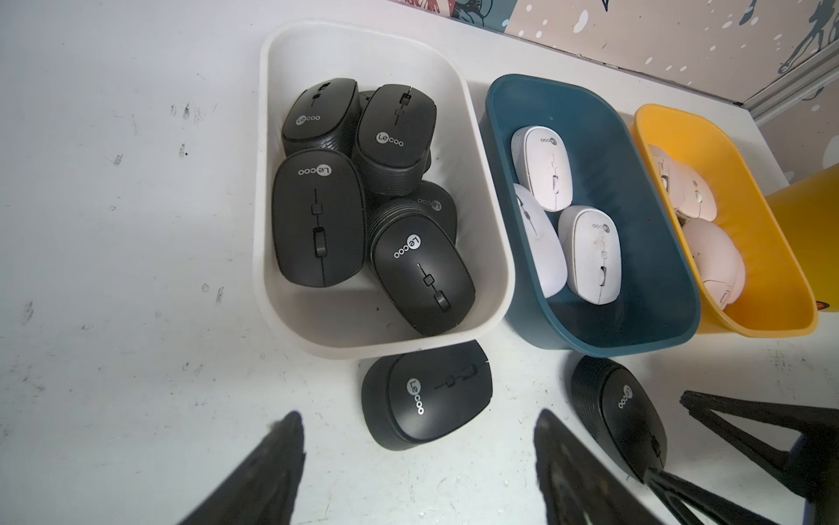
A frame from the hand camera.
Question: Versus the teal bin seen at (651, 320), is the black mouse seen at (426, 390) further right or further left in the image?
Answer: left

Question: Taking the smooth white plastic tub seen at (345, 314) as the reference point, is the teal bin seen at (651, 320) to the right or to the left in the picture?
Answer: right

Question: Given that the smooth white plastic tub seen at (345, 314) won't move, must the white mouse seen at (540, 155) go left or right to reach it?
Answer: left

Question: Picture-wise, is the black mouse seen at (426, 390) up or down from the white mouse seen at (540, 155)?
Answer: down

